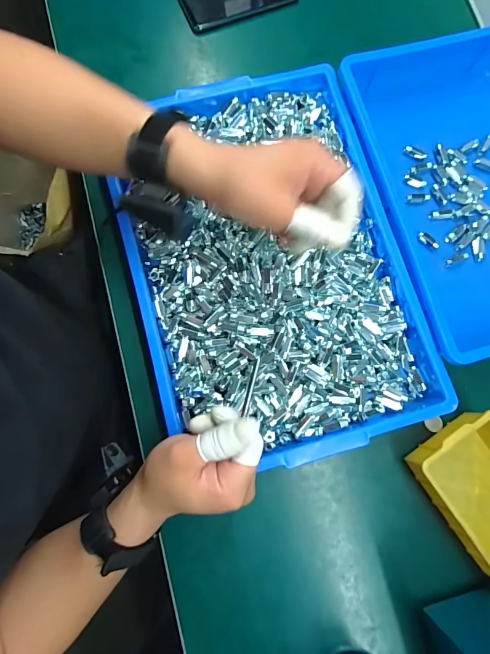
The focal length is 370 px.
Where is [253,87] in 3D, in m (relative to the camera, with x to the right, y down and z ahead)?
(0.010, -0.282, 0.436)

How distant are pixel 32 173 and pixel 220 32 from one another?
731 millimetres

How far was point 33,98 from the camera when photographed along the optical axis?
28.8cm

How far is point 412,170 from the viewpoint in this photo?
46.3cm

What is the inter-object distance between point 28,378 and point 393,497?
15.30 inches

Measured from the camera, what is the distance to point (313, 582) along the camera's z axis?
381 millimetres

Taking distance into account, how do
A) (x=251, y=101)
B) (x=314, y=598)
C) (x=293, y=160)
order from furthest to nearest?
(x=251, y=101), (x=314, y=598), (x=293, y=160)

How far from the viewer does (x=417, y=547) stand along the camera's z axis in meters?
0.39

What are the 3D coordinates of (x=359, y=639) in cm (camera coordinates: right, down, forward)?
(11.6, 31.9, 37.9)

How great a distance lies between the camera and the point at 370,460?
41.0 centimetres

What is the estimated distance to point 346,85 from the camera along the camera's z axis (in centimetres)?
43.5

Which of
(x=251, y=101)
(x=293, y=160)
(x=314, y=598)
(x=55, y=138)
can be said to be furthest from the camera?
(x=251, y=101)

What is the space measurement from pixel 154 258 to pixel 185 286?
50mm

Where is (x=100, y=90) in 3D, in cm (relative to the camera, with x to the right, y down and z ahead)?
(-11.4, -18.7, 29.4)

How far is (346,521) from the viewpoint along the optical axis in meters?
0.40

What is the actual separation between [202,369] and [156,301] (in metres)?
0.09

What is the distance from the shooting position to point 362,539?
1.289 ft

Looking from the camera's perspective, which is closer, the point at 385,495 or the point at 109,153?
the point at 109,153

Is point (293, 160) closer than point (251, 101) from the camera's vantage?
Yes

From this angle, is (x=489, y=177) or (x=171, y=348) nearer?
(x=171, y=348)

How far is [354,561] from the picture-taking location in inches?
15.37

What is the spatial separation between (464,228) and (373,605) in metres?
0.43

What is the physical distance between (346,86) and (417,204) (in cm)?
16.3
